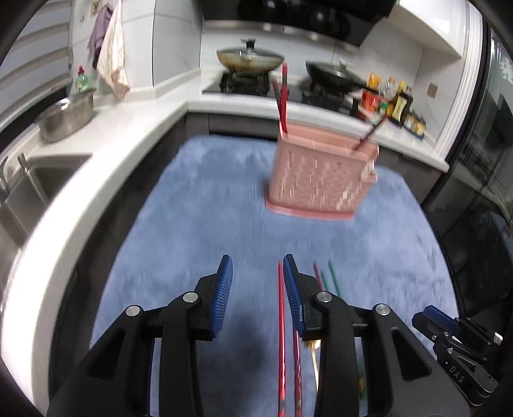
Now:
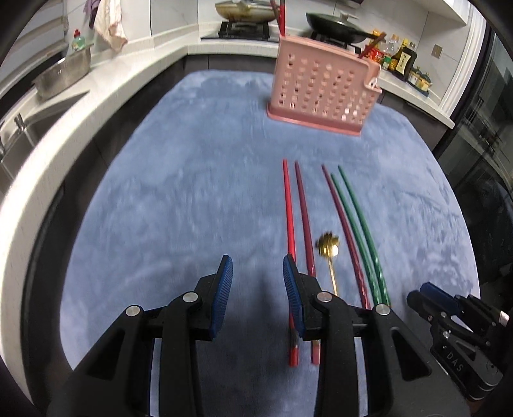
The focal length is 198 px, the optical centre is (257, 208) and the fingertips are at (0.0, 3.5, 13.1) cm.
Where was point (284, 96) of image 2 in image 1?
[283, 190]
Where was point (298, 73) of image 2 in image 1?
[297, 169]
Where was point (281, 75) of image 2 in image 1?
[280, 171]
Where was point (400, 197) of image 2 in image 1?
[385, 281]
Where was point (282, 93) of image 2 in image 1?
[281, 187]
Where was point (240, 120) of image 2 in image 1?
[240, 212]
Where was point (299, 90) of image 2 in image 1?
[297, 184]
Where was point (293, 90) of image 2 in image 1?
[292, 184]
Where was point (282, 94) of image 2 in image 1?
[281, 188]
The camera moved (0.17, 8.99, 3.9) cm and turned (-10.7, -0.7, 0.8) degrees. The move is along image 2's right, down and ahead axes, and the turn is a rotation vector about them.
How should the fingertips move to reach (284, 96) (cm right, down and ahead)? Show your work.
Same point in image 1: (283, 190)
Lens distortion: too large to triangulate
Estimated depth: about 28.2 cm
Right of the camera: about 4.5 cm
Down from the camera: about -18.1 cm
From the fingertips = (right, down, depth) - fingertips = (4.5, -18.1, 28.2) - (0.0, 3.5, 13.1) = (4.5, -21.6, 15.1) cm
Would closing now pinch that exact spot? no
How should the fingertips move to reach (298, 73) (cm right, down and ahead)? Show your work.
Same point in image 1: (297, 169)
Lens distortion: too large to triangulate
Estimated depth: about 24.1 cm
Right of the camera: about 6.2 cm
Down from the camera: about -20.1 cm
From the fingertips = (right, down, depth) - fingertips = (6.2, -20.1, 24.1) - (0.0, 3.5, 13.1) = (6.2, -23.6, 11.0) cm
Would closing now pinch that exact spot? no
